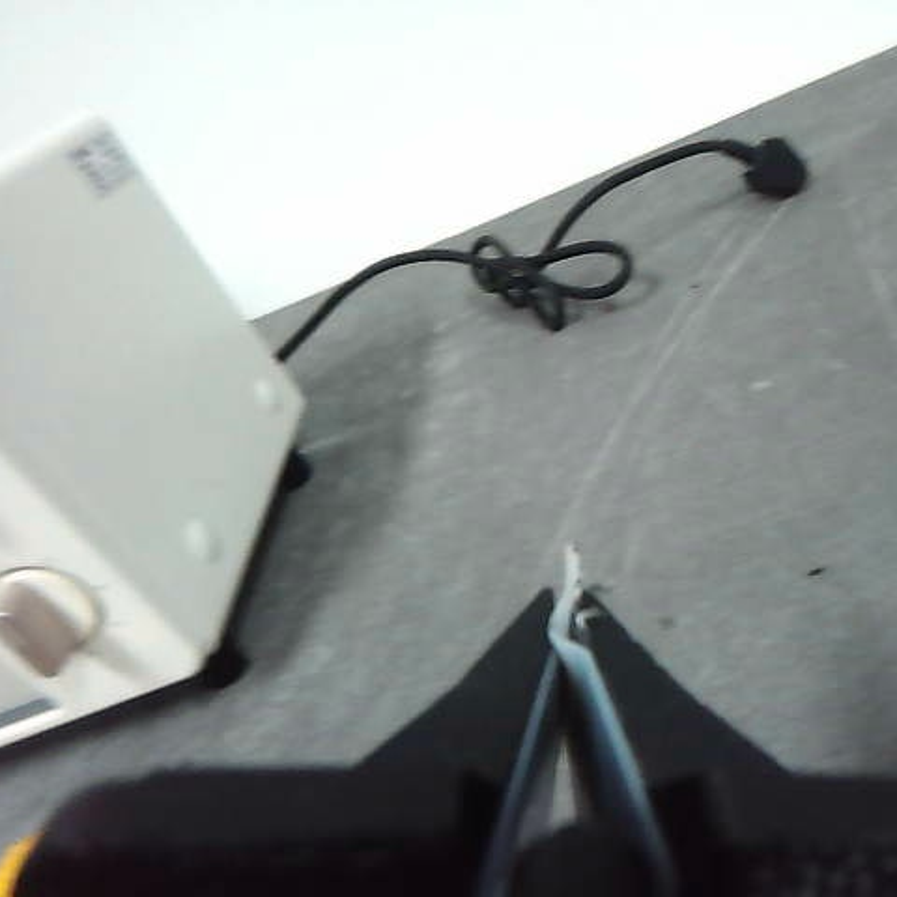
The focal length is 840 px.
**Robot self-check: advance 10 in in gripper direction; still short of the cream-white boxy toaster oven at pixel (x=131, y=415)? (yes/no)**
no

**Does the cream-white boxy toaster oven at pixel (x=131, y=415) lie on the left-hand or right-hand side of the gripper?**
left

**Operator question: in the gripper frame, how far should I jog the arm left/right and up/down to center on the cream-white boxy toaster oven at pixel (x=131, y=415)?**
left: 6.6 in; down: 1.4 in

